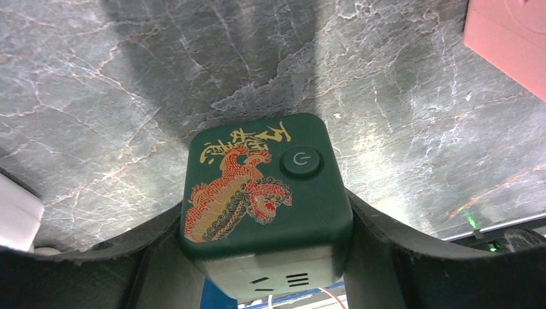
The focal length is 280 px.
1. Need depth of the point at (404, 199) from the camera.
22.1 cm
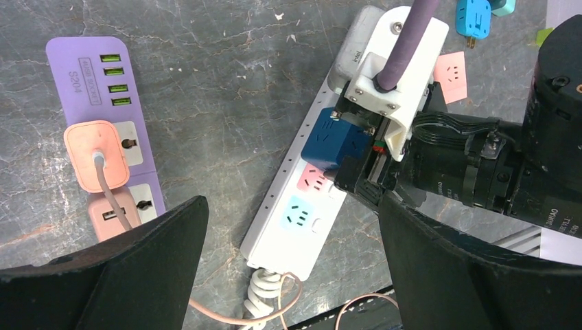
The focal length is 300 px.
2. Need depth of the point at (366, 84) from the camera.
13.5 cm
